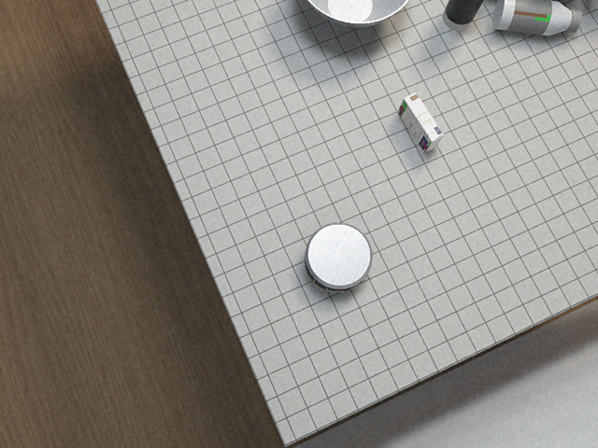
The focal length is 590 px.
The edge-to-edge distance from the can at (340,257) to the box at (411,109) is 0.15 meters.
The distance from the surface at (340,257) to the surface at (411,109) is 0.22 meters.
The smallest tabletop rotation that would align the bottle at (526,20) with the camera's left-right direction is 7°.
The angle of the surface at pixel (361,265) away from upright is 90°.
